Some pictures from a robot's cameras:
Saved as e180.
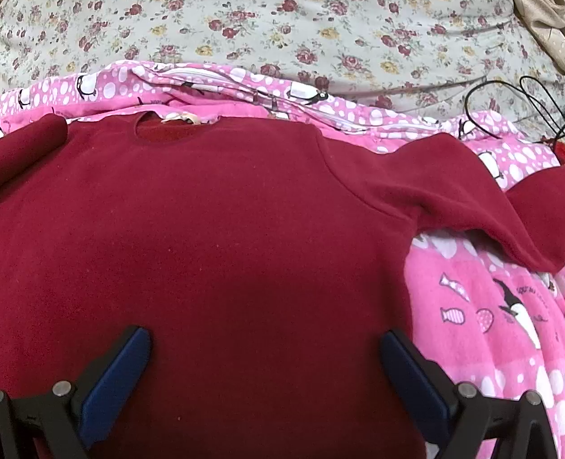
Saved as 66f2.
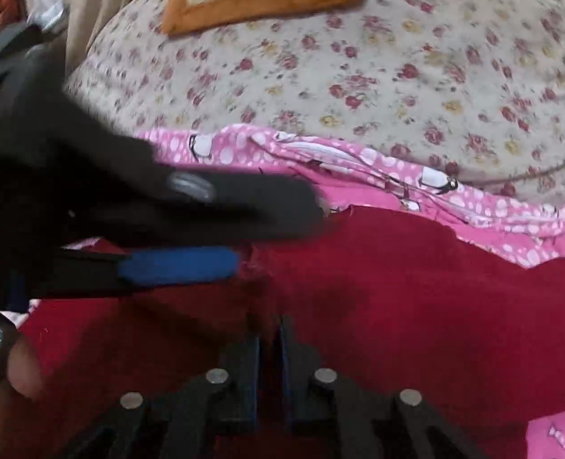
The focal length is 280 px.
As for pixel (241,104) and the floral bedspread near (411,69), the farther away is pixel (241,104).
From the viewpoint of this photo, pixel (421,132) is 30.3 cm away.
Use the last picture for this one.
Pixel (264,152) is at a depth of 35.4 cm.
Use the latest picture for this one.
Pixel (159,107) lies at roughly 46.5 cm from the camera.
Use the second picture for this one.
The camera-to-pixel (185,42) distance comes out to 42.7 cm.
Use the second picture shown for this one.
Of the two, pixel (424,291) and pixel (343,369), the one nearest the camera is pixel (343,369).
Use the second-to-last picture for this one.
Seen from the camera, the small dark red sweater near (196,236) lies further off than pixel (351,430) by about 6.0 cm.
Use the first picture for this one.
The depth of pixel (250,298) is 11.2 cm.
